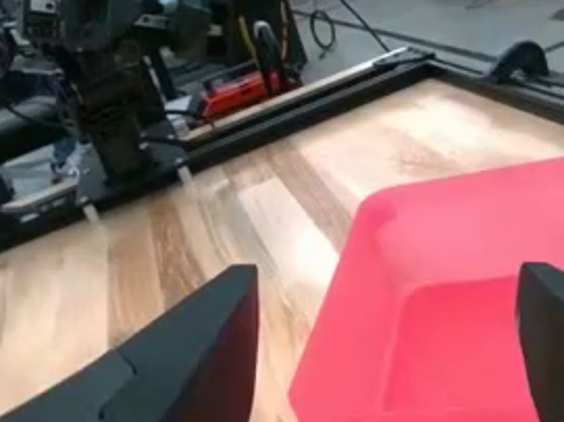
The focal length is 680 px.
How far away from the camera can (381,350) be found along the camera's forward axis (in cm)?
37.0

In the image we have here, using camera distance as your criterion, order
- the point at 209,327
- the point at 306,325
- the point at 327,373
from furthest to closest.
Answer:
1. the point at 306,325
2. the point at 327,373
3. the point at 209,327

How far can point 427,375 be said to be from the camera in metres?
0.352

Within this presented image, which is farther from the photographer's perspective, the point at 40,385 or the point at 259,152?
the point at 259,152

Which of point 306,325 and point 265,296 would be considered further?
point 265,296

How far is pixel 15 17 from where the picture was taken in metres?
0.536

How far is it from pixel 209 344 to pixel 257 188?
1.883ft

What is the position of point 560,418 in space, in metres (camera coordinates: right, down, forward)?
(0.038, 0.028, 0.091)

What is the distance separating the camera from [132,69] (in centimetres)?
71.0

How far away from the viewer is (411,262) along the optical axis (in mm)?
422

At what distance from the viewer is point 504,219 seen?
394 millimetres

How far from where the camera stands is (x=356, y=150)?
25.71 inches

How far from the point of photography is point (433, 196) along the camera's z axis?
1.321 feet

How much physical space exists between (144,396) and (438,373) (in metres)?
0.305

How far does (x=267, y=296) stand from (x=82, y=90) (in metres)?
0.347

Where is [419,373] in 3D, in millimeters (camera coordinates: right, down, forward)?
(72, 85, 355)

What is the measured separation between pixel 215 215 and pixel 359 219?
254 millimetres

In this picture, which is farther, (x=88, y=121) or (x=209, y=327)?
(x=88, y=121)

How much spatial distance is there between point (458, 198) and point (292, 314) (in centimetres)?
13.0

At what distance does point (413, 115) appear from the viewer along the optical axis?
0.694 metres

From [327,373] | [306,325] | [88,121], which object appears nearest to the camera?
[327,373]

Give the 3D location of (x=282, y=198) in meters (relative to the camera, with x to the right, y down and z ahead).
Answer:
(0.001, -0.012, 0.608)

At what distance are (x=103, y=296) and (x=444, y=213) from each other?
28.9 cm
